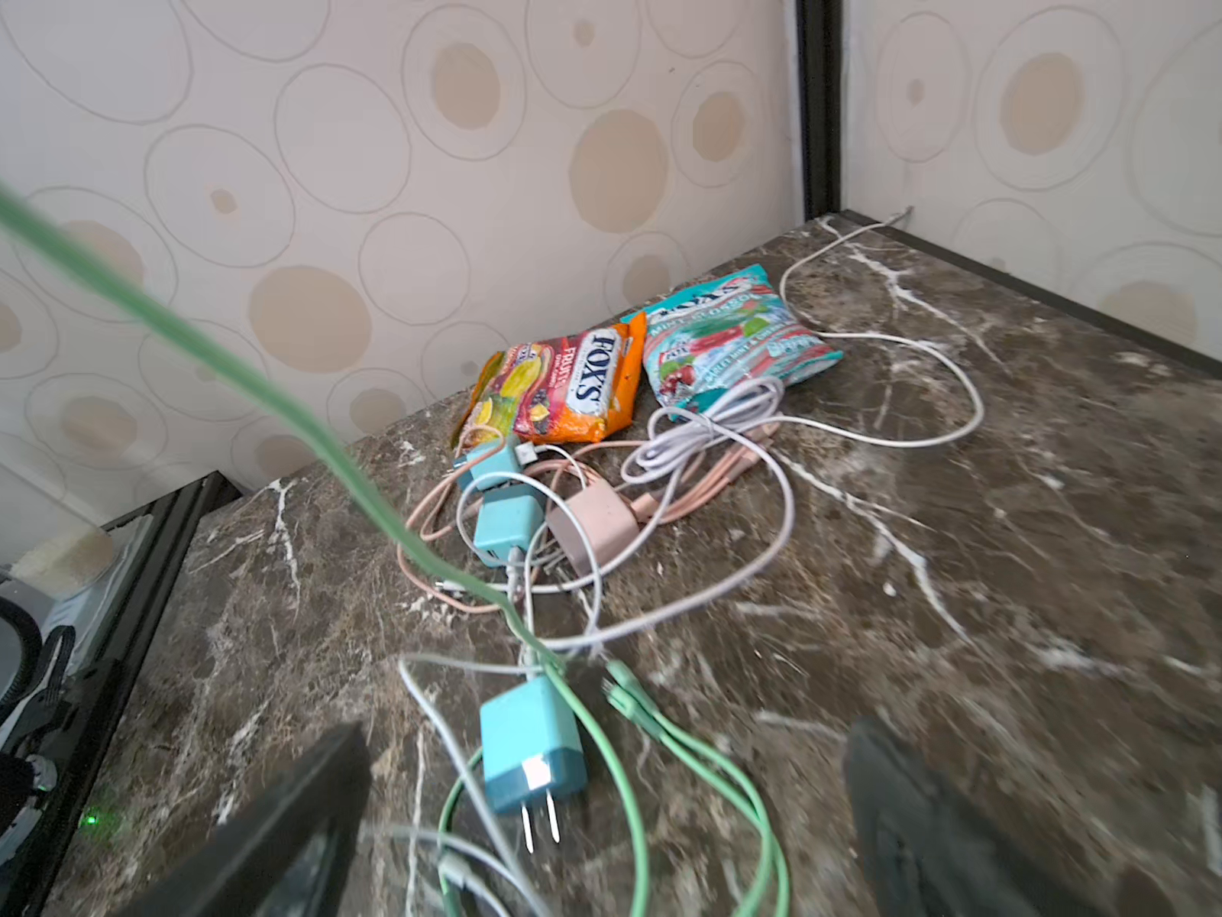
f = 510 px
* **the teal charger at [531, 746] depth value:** 9.1 inches
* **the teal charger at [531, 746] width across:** 1.8 inches
